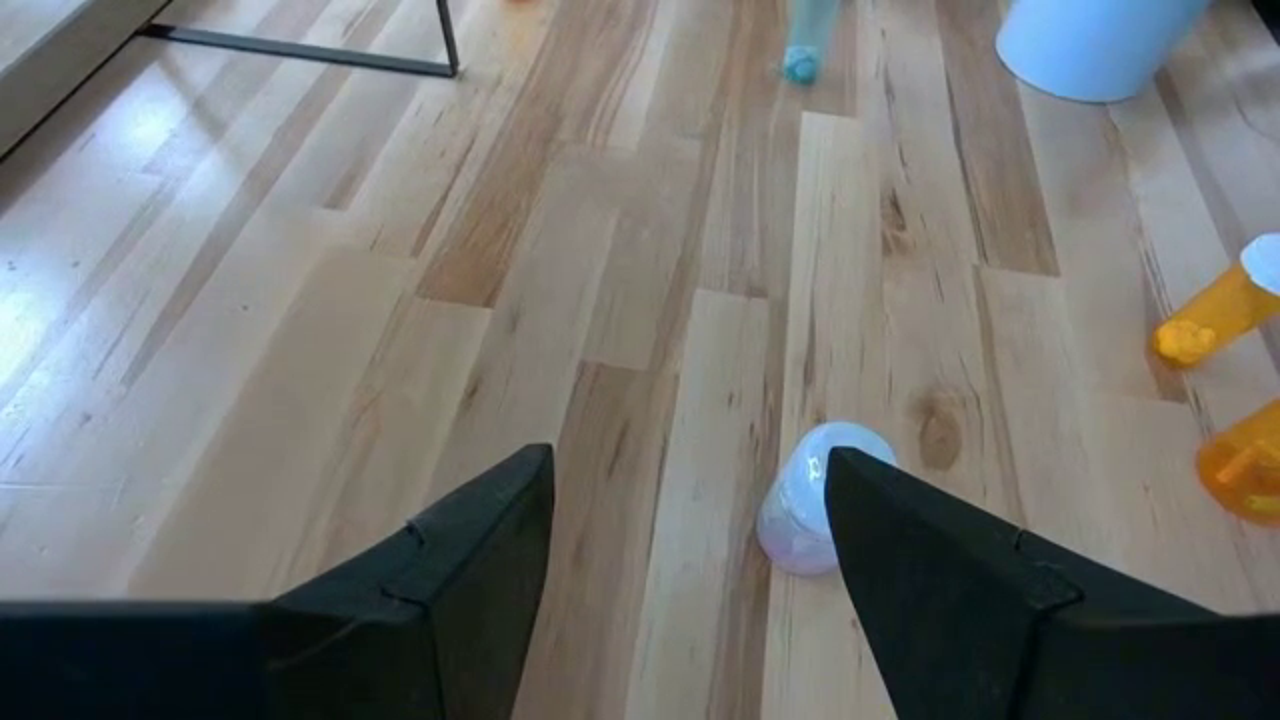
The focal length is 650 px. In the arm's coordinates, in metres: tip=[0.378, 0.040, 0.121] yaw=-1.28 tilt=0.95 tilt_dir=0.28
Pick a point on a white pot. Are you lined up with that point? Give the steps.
White pot: pixel (1099, 47)
Going straight down, the gripper lands at: (666, 644)
Gap right in the image ≈ 0.252 m
Gap up in the image ≈ 0.314 m
Image right, in the arm's axes = (cos(yaw), sin(yaw)) = (cos(-1.28), sin(-1.28)) = (0.287, -0.958)
Image up, in the arm's axes = (-sin(yaw), cos(yaw)) = (0.958, 0.287)
Move = gap right × image right + gap up × image up = 0.252 × (0.287, -0.958) + 0.314 × (0.958, 0.287) = (0.373, -0.151) m
Goal = tip + move = (0.378, 0.040) + (0.373, -0.151) = (0.751, -0.111) m
Length of the move = √(0.373² + (-0.151)²) = 0.402 m
Lined up (within 0.02 m)? 0.402 ≥ 0.02, so no
